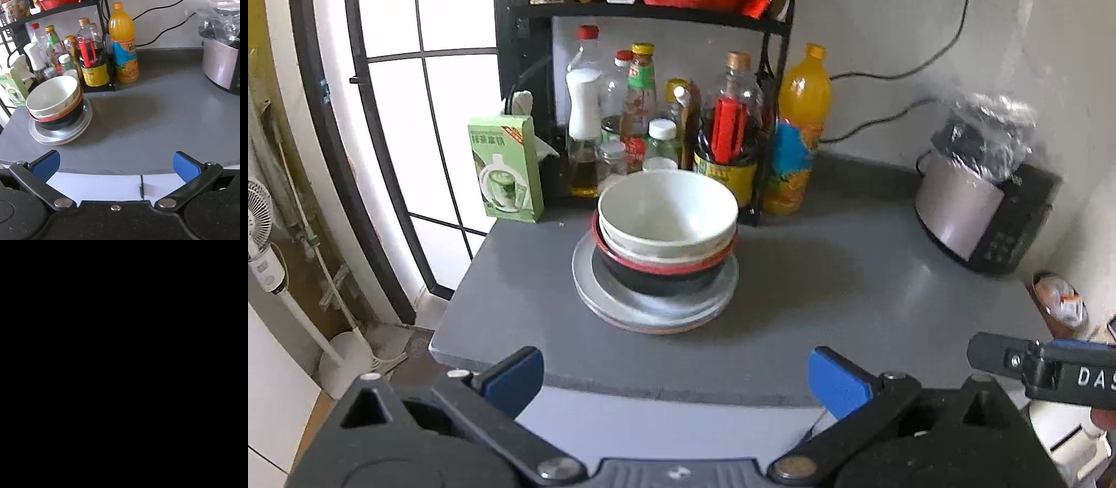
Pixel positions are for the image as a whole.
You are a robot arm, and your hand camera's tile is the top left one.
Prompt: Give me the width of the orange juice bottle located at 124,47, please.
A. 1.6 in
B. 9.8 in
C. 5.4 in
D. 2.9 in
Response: D

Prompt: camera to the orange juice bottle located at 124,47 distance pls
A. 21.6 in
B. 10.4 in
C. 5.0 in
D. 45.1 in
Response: A

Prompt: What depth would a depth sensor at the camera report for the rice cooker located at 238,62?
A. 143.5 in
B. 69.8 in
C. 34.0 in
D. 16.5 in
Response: D

